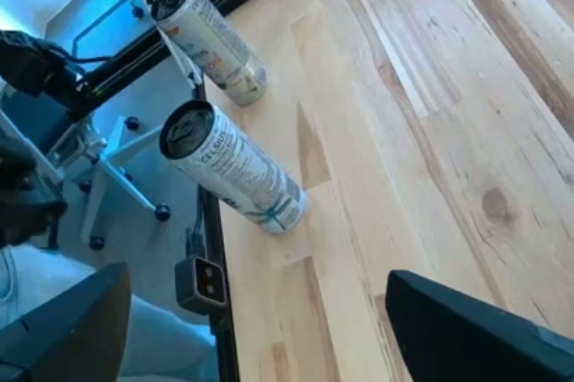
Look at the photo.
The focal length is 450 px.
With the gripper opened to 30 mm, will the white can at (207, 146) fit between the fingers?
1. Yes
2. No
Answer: 2.
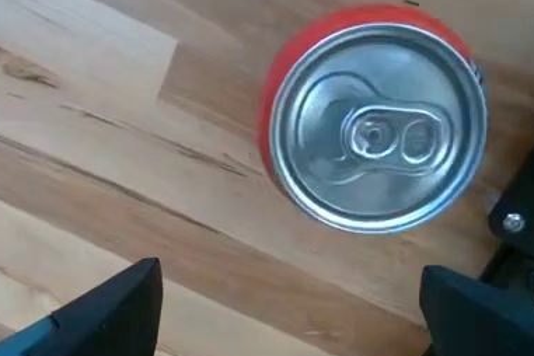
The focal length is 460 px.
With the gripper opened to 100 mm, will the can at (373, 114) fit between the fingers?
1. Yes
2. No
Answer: 1.
